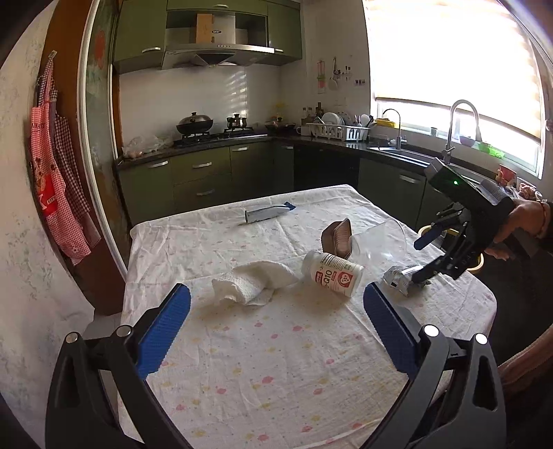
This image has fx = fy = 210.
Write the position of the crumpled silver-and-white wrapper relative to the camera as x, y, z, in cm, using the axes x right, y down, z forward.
(18.6, 7.5, 26.7)

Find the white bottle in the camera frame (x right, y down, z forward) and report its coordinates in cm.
(7.8, 6.0, 26.9)

